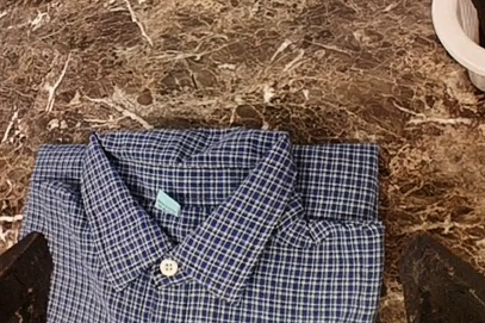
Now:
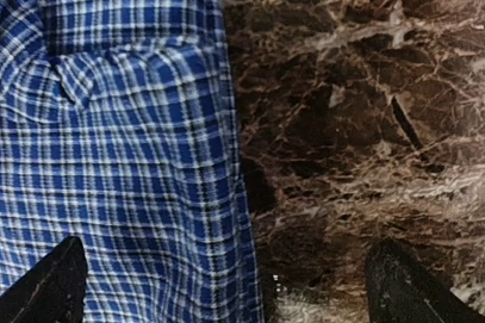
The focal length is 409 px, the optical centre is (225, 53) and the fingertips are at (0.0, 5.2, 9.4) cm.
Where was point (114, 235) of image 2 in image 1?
[321, 298]
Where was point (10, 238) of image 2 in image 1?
[261, 298]
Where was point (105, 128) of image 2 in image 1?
[330, 251]
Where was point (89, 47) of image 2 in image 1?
[324, 218]
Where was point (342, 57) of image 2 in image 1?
[423, 235]
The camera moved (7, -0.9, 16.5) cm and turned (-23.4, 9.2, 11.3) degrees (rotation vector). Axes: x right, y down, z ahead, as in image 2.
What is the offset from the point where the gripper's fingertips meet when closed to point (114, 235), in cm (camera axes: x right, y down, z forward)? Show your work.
In image 1: (321, 298)
Lens distortion: too large to triangulate
Estimated depth: about 10.1 cm
Right of the camera: about -3.0 cm
Down from the camera: about 5.0 cm
From the fingertips = (right, down, depth) - fingertips = (-3.0, 5.0, 10.1) - (0.0, 5.2, 9.4) = (-3.0, -0.2, 0.7) cm
Between the fingers? maybe
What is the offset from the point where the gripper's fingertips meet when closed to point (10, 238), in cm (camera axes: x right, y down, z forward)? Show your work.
In image 1: (261, 298)
Lens distortion: too large to triangulate
Estimated depth: about 10.5 cm
Right of the camera: about -6.6 cm
Down from the camera: about 5.7 cm
From the fingertips = (right, down, depth) - fingertips = (-6.6, 5.7, 10.5) - (0.0, 5.2, 9.4) = (-6.6, 0.5, 1.1) cm
Between the fingers? no
